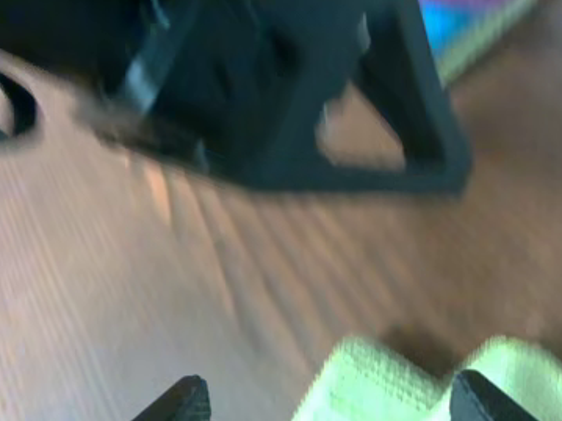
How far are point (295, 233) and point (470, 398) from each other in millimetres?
180 mm
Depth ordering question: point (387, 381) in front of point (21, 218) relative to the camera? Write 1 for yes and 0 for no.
1
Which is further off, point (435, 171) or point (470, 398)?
point (435, 171)
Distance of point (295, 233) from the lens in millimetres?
257 mm
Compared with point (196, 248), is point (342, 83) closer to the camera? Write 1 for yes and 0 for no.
1
